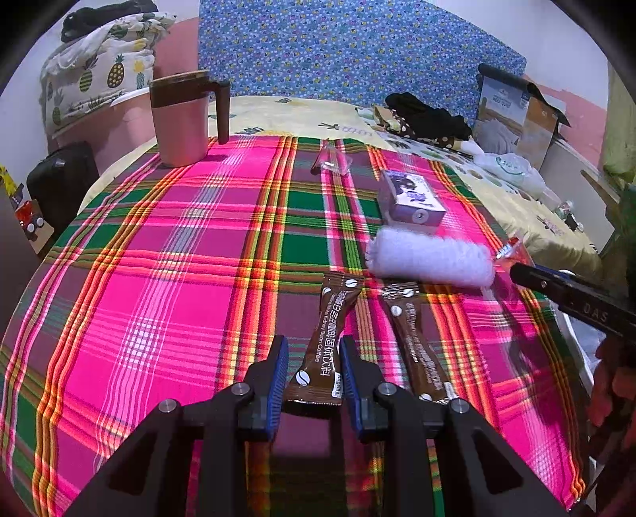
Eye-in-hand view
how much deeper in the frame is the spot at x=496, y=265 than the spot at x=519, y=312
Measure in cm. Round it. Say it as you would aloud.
four centimetres
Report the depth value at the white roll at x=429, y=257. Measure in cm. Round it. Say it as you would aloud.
seventeen centimetres
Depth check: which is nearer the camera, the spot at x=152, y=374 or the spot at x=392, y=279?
the spot at x=152, y=374
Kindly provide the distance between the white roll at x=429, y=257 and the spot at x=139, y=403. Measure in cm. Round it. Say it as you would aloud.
twenty-one centimetres
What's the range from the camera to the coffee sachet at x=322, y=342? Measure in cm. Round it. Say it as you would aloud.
twelve centimetres
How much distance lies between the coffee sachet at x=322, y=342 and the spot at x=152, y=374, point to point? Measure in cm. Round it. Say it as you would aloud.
ten centimetres
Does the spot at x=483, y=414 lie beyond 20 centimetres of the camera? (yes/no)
no
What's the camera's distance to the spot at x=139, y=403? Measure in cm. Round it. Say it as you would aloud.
ten centimetres
